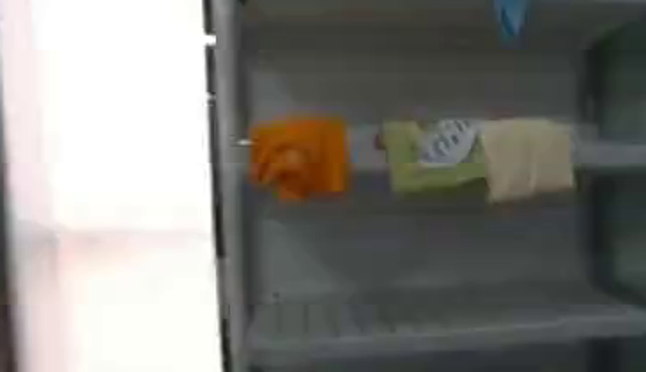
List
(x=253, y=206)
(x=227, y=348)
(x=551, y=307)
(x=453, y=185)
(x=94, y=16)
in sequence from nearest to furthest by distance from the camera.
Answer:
(x=227, y=348)
(x=453, y=185)
(x=551, y=307)
(x=253, y=206)
(x=94, y=16)

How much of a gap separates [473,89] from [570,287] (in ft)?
1.928

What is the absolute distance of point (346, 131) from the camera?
3.816ft

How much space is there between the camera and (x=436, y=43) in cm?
153.6

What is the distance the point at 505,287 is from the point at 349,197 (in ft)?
1.544

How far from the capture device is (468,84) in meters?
1.555

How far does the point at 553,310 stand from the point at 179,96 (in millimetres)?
1149

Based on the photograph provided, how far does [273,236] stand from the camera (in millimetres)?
1504

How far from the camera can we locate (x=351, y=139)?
3.885ft

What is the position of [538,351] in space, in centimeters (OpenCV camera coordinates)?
(58.7, 45.0, 149.8)

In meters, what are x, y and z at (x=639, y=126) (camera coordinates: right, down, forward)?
(0.751, -0.144, 1.315)

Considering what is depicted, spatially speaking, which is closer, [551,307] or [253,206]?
[551,307]

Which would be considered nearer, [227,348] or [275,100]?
[227,348]

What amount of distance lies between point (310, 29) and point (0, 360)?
125.2 cm

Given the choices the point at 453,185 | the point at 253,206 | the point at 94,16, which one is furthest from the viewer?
the point at 94,16

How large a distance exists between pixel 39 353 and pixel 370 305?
100.0cm

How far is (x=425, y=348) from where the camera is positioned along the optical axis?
1124 millimetres

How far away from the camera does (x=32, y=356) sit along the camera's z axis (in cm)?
173.3

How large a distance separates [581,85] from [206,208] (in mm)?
1099

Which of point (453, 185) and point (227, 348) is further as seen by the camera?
point (453, 185)

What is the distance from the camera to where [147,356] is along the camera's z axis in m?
1.725

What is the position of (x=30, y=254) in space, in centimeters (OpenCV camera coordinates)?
(-80.6, 19.6, 173.2)

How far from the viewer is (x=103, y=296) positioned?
172.9 centimetres
